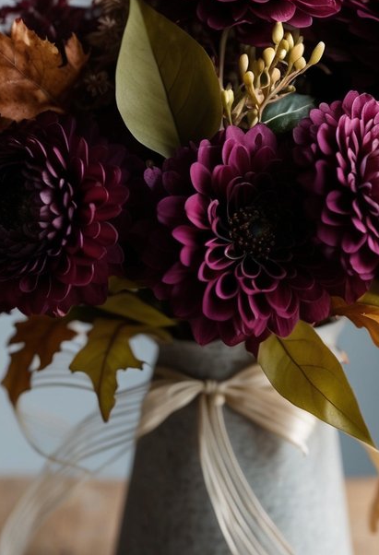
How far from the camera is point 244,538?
0.64 metres

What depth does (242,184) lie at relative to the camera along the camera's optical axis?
0.49 metres

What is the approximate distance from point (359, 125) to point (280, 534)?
273mm

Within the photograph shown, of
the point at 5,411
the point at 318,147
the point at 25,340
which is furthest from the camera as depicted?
the point at 5,411

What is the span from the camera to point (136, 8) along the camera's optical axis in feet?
1.71

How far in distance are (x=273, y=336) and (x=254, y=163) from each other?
0.32ft

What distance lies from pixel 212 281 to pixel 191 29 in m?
0.15

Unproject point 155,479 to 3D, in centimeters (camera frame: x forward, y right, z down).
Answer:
(67, -2, 12)

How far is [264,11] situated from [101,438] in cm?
34

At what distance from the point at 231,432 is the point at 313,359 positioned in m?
0.12

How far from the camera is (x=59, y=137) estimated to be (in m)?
0.51

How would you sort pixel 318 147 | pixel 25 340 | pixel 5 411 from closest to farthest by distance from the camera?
pixel 318 147 → pixel 25 340 → pixel 5 411

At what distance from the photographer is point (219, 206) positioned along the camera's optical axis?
496 mm

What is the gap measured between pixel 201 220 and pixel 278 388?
0.36 feet

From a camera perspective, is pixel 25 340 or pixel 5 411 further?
pixel 5 411

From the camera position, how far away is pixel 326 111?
487 mm

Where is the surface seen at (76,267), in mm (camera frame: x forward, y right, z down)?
(498, -52, -5)

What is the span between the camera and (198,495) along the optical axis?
66cm

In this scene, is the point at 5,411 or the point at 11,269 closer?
the point at 11,269

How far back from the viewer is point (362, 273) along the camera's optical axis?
0.48m

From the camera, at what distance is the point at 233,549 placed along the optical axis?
64 cm

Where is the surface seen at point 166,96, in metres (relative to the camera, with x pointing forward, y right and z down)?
(0.53, -0.01, -0.09)

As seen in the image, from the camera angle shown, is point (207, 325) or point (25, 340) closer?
point (207, 325)
